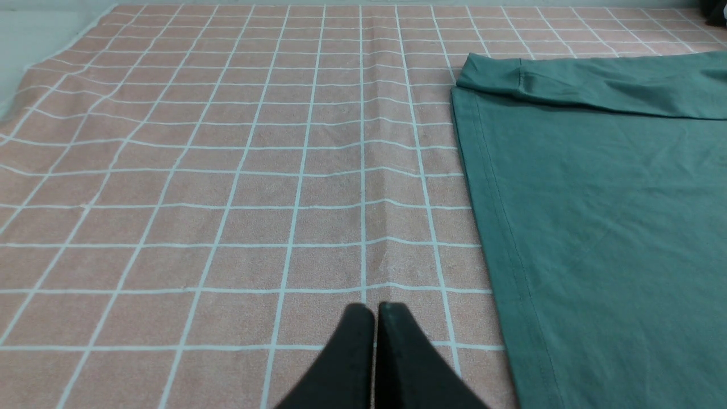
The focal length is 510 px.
- depth check: the point at (372, 75) beyond the point at (313, 151)? (yes/no)
- Yes.
- depth from camera for the point at (274, 93)
Report lengths in cm. Round it.
- 50 cm.
- Quick one: depth of the point at (528, 109) in cm? Round it.
- 46 cm.
- is the point at (546, 289) further away than 20 cm from cam
(yes/no)
- Yes.
- What distance separates the point at (322, 260) from the point at (673, 351) in cm? Round it.
- 20 cm.
- Where along the depth axis is the point at (322, 260), counting from the camera in cm? Round it.
- 32 cm.
